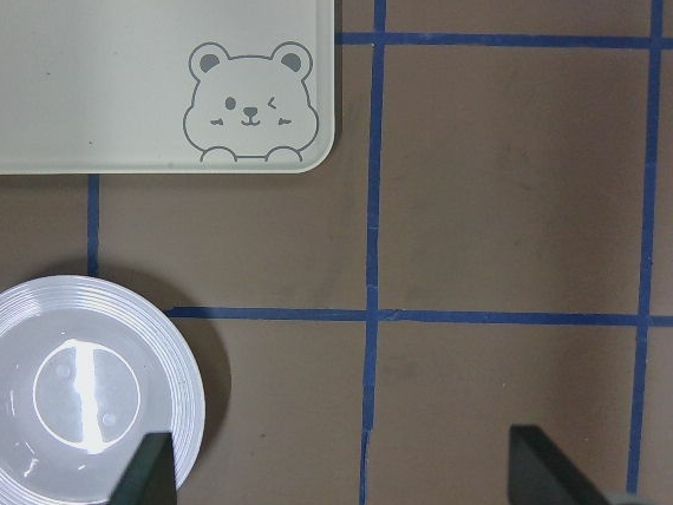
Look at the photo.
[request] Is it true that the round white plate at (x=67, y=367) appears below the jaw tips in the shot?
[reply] No
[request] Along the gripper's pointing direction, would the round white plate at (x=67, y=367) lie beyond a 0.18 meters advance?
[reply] Yes
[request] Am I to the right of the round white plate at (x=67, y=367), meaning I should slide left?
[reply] Yes
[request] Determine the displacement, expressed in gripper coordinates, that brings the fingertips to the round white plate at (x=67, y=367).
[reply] Left 0.213 meters, down 0.085 meters, forward 0.309 meters
